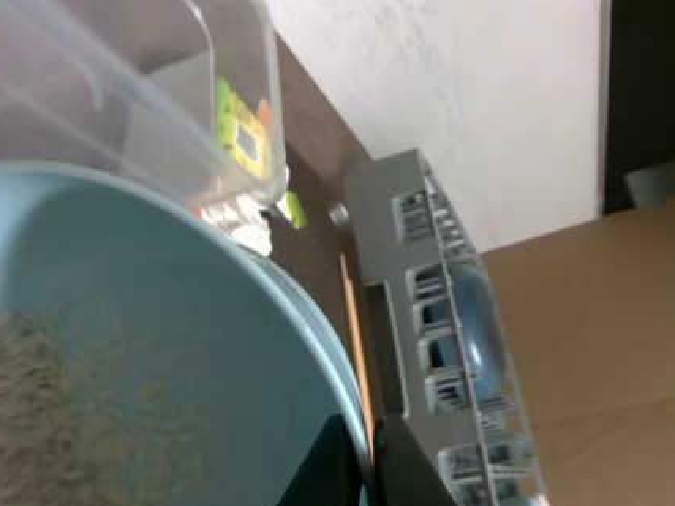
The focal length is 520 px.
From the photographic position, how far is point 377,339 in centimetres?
54.4

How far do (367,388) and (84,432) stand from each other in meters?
0.380

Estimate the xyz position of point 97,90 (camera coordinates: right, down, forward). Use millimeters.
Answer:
(-69, -46, 150)

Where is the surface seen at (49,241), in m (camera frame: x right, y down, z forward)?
(-0.072, -0.003, 0.133)

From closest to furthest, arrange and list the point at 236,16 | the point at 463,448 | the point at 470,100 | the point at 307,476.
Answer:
the point at 307,476, the point at 236,16, the point at 463,448, the point at 470,100

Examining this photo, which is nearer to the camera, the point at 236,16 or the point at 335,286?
the point at 236,16

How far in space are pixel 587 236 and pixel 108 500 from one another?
119.2cm

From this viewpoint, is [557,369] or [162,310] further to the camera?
[557,369]

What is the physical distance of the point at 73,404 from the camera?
145 millimetres

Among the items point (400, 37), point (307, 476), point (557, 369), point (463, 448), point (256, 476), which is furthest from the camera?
point (557, 369)

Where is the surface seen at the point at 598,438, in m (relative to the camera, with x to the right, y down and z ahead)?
(0.537, 0.383, 1.019)

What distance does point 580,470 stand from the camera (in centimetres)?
101.9

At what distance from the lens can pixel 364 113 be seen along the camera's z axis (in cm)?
72.6

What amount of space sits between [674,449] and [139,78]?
3.803 ft

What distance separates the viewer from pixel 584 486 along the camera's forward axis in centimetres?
100.8

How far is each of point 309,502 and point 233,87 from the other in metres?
0.229

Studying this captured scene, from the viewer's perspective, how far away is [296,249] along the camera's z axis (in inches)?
17.87

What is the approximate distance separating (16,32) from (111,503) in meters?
0.125

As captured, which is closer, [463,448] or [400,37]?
[463,448]

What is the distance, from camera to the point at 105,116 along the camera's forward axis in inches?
6.35

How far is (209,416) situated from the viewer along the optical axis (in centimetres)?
14.2

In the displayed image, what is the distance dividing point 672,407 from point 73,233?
115.9 cm

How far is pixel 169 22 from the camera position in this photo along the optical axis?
26.8 centimetres
